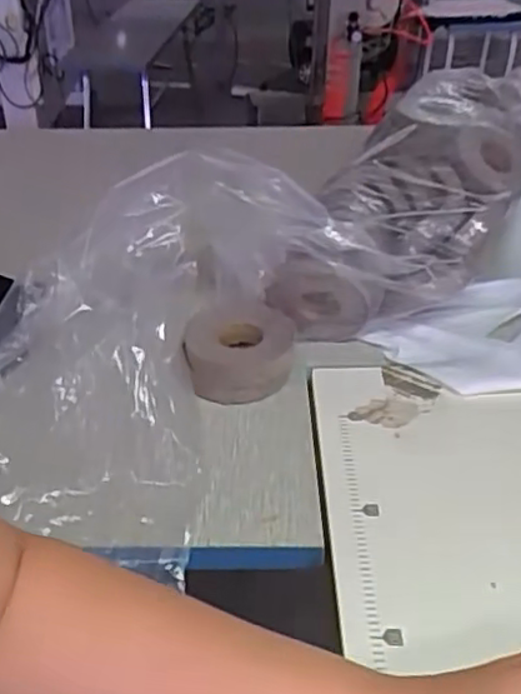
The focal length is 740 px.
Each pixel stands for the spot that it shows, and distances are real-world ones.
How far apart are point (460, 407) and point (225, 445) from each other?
19.7 centimetres

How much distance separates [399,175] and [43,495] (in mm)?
480

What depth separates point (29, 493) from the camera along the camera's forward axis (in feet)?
1.667

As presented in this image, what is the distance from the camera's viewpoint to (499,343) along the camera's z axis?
2.217 feet

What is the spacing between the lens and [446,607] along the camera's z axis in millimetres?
460

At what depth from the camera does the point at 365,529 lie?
1.691 ft

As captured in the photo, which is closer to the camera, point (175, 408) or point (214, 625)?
point (214, 625)

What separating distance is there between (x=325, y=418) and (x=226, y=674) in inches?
10.70

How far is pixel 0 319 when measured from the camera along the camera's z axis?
0.563 m

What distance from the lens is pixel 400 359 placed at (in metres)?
0.664

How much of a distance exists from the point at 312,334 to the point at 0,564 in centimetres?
38.7

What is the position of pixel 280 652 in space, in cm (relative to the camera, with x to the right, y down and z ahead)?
(1.0, 15.5, 37.4)

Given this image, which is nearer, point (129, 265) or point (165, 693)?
point (165, 693)

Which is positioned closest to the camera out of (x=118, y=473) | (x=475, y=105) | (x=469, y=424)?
(x=118, y=473)

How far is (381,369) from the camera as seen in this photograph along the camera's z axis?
2.138ft

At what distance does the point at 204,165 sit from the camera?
585 millimetres

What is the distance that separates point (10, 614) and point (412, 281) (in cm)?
42.9

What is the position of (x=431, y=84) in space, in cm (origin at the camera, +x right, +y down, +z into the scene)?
(20.3, -31.2, 89.1)

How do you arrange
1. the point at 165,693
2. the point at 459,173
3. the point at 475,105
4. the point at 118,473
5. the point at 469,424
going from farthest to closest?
1. the point at 475,105
2. the point at 459,173
3. the point at 469,424
4. the point at 118,473
5. the point at 165,693

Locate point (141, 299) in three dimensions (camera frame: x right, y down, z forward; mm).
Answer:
(-94, -37, 581)

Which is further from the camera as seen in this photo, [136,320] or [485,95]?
[485,95]

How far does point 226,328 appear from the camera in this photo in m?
0.645

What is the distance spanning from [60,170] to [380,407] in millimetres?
734
